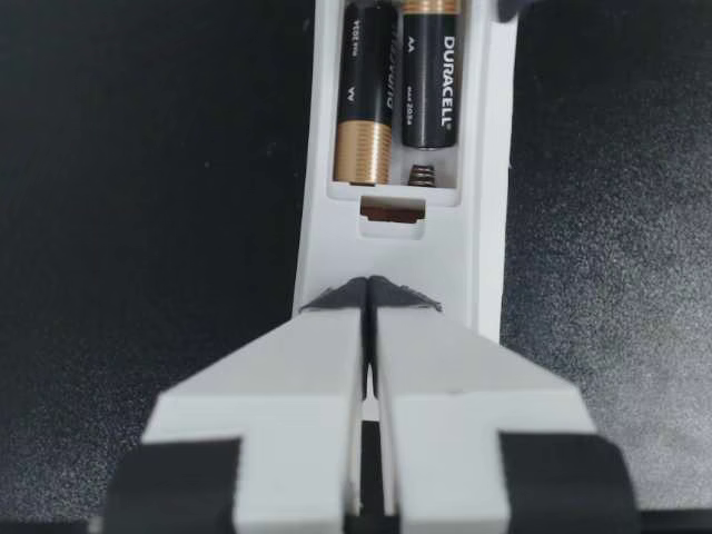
Checking: how far is point (x=292, y=71) from my camera right now?
Roughly 19.0 centimetres from the viewpoint.
distance from camera to the batteries at (x=366, y=100)?
It's about 16.4 centimetres away.
Not the pixel distance, the real one: how far is point (x=447, y=225) from the batteries at (x=366, y=100)?
My estimate is 3.5 centimetres.
Tell me whether point (x=99, y=167) is closer to the camera than the remote at (x=389, y=257).
No
Tell me how far into the scene point (x=582, y=494) sits, measured from the camera.
The depth is 5.5 centimetres.
Depth of point (x=447, y=225) from the viewer?
Close to 16.0 centimetres.
